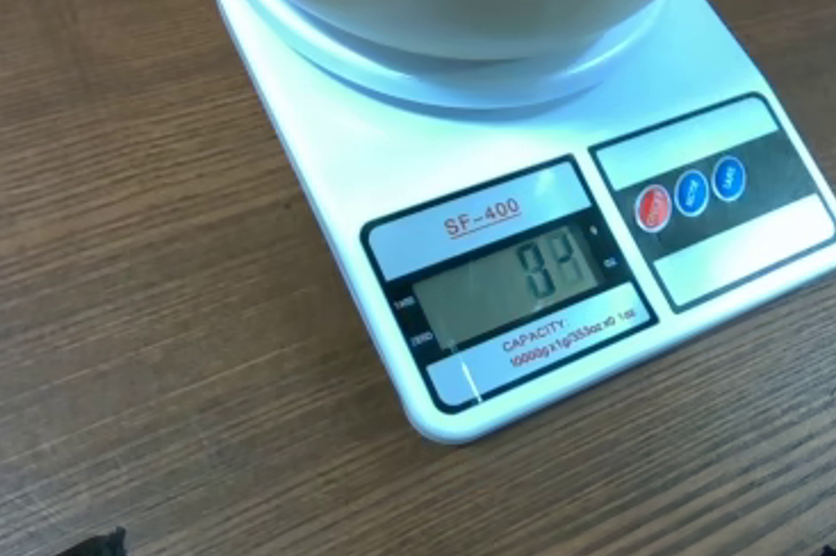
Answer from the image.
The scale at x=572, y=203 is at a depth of 213 millimeters.
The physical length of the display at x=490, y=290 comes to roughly 50 millimeters.
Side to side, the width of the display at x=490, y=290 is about 19 millimeters.
